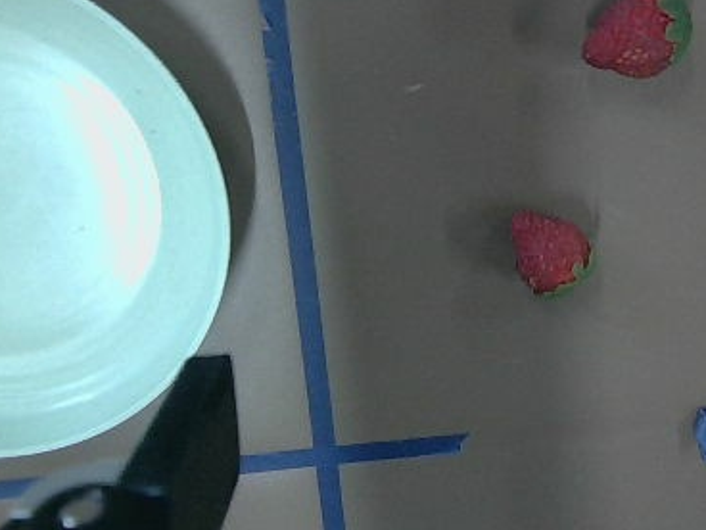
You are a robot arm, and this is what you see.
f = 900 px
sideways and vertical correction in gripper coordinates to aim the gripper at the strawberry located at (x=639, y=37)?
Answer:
right 56 mm / up 48 mm
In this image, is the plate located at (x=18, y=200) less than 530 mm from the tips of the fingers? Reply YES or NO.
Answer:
YES
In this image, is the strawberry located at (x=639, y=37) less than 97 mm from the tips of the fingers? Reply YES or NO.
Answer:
NO
